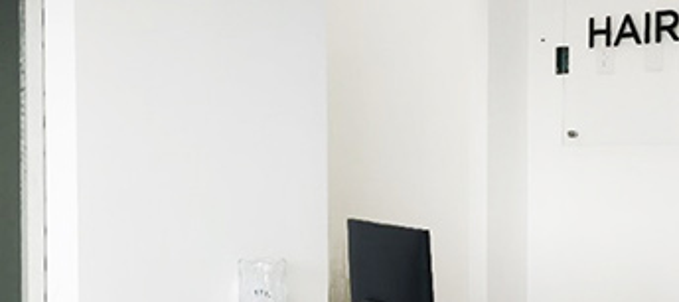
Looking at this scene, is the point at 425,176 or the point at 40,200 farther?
the point at 425,176

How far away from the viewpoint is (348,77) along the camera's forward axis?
6212 millimetres

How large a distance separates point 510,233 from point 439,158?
0.62 meters

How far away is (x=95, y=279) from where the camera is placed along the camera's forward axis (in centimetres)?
381

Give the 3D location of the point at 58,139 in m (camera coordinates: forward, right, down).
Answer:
(3.86, -0.82, -0.03)

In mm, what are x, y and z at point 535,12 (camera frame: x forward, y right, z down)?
(5270, 802, -565)

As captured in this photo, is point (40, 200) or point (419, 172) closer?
point (40, 200)

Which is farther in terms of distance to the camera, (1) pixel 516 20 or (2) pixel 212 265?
(1) pixel 516 20

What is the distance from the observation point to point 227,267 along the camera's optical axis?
416cm

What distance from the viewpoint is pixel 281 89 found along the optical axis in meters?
4.32

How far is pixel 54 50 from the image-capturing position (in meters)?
3.87

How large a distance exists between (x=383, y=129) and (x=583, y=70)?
126cm

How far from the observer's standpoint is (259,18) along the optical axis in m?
4.27

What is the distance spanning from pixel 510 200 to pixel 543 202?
0.14m

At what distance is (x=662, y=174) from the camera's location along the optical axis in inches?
189

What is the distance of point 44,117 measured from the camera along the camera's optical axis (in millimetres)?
3914

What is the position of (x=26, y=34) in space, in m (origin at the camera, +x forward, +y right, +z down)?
(3.94, -0.92, -0.34)

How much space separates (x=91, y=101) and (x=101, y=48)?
161 millimetres

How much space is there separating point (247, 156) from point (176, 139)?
0.28 meters

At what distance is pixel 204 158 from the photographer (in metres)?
4.10

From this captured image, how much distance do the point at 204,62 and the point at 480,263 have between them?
160 centimetres
